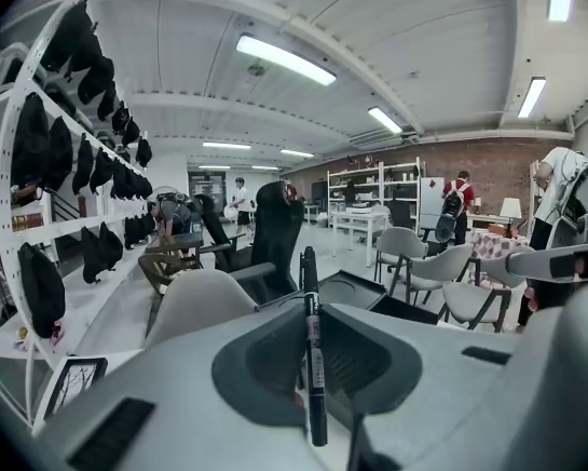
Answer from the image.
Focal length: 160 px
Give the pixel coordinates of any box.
(355, 288)
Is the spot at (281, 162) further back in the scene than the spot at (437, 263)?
Yes
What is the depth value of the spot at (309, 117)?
3.02 m
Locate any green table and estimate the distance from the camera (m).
Not in frame
